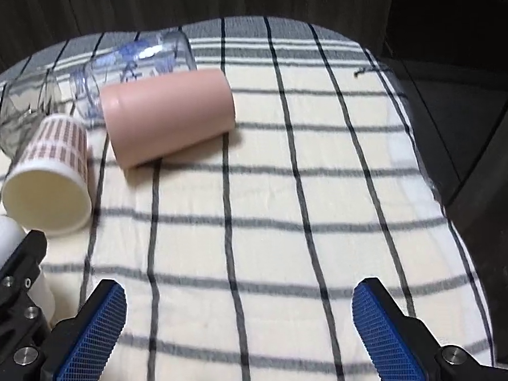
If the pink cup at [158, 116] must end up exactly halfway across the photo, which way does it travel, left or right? Right.
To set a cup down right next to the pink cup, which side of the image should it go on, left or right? Left.
